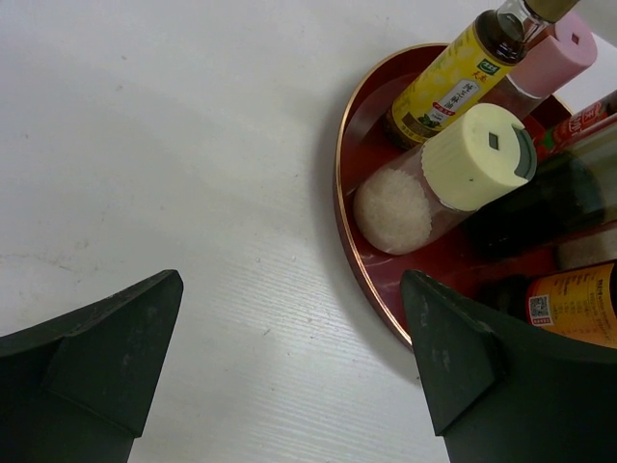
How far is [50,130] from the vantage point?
22.2cm

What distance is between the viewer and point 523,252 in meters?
0.28

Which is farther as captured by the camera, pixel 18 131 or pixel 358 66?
pixel 358 66

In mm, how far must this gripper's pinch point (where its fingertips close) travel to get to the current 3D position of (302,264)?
101

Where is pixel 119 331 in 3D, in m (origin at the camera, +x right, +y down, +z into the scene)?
(-0.050, 0.026, 0.101)

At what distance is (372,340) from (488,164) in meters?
0.13

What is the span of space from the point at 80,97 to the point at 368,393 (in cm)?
26.1

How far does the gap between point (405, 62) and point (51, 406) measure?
32.9 cm

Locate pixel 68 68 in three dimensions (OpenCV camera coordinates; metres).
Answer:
(-0.148, -0.107, 0.236)

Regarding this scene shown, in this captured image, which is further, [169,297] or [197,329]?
[197,329]

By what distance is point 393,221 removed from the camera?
0.24 m

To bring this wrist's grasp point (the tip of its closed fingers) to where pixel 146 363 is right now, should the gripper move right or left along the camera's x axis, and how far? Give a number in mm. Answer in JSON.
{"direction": "left", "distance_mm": 44}

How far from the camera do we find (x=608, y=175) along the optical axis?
21.1 cm

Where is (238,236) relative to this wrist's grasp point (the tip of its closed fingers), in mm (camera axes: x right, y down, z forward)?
(-36, -17, 92)

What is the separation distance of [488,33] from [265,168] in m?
0.16

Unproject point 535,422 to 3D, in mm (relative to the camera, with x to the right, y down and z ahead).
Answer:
(40, 32, 64)

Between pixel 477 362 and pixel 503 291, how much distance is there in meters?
0.21

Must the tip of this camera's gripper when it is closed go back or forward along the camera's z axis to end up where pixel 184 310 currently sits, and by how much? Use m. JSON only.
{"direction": "forward", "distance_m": 0.069}

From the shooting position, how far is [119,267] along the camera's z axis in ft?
0.70

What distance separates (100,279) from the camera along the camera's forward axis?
208mm

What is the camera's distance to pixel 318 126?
0.29m

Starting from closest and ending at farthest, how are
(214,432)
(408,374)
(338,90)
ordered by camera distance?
(214,432), (408,374), (338,90)

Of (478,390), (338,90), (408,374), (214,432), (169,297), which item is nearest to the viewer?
(478,390)

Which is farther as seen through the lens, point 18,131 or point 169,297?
point 18,131

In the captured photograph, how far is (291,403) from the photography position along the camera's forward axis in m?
0.22

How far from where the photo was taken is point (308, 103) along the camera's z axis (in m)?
0.29

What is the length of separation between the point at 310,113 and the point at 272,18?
90 mm
